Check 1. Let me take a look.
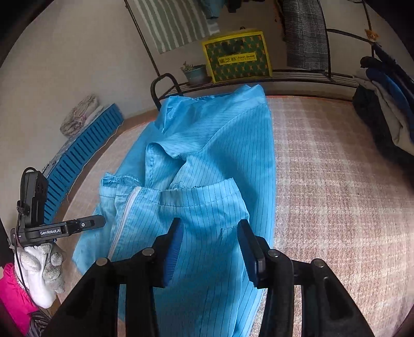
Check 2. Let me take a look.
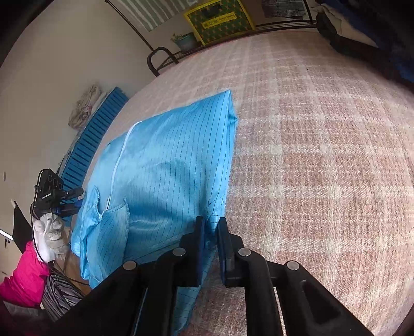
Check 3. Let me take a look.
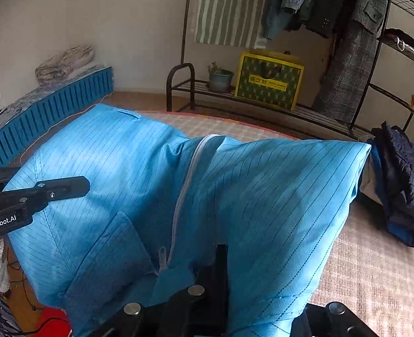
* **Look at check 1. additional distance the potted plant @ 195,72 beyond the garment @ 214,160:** 57.8 cm
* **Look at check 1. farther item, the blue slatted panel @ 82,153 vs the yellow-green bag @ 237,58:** The blue slatted panel
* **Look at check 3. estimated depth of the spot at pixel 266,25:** 69.4 cm
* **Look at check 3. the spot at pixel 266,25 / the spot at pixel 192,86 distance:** 75.4 cm
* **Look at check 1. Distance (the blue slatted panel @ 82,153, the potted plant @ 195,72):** 148.2 cm
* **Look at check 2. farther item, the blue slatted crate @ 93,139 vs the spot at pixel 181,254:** The blue slatted crate @ 93,139
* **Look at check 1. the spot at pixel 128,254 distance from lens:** 13.0 cm
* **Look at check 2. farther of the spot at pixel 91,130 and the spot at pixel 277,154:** The spot at pixel 91,130
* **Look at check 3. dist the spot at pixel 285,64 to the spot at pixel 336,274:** 96.1 cm
